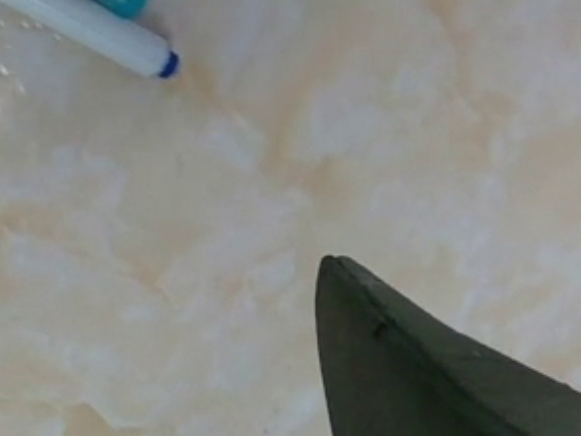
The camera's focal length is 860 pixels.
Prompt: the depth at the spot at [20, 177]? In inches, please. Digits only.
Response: 8.0

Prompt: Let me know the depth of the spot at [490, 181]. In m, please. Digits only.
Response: 0.291

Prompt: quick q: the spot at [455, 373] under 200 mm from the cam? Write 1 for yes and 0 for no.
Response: 1

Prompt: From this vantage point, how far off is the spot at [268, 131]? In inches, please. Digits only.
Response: 9.2

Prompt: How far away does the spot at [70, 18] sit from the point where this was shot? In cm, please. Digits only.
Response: 17.9

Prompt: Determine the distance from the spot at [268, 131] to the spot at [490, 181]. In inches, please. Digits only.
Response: 3.5

